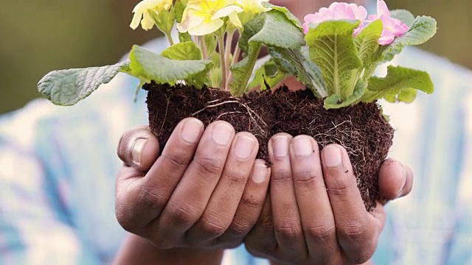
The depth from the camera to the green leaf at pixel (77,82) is 42 cm.
